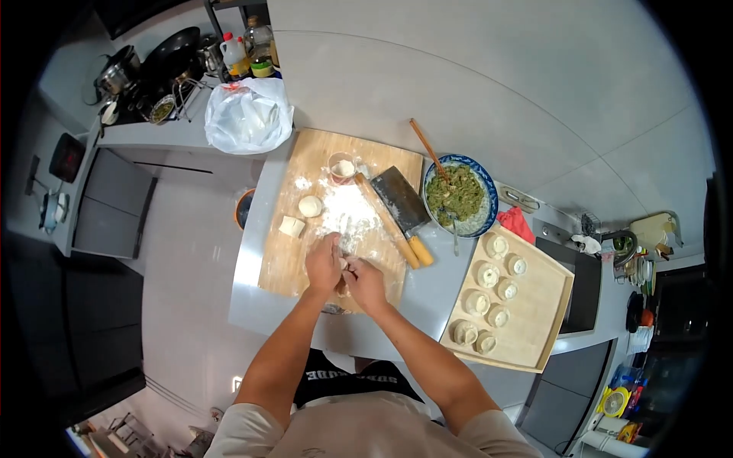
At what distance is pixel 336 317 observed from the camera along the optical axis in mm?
568

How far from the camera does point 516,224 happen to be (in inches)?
25.33

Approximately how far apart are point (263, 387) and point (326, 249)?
1.029ft

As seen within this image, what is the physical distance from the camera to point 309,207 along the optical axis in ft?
1.81

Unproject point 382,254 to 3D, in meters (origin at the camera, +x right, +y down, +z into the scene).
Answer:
(0.041, 0.057, 0.582)

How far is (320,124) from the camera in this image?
603 mm

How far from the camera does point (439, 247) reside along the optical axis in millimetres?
625

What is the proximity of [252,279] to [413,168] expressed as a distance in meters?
0.53

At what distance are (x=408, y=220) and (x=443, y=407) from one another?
1.466 feet

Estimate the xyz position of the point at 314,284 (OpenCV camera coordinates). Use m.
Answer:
(-0.109, 0.113, 0.485)

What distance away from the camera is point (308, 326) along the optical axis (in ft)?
1.34

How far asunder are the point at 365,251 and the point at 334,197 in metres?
0.16

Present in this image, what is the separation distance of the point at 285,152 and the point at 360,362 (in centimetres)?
93.0

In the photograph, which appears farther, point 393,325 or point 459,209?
point 459,209

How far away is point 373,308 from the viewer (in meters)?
0.46

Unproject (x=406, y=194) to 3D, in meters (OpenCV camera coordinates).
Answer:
(0.108, -0.097, 0.610)

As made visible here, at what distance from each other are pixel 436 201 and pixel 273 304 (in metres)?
0.52

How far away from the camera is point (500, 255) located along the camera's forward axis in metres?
0.60

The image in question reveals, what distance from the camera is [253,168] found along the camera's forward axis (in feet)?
3.53

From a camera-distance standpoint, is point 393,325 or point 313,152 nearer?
point 393,325
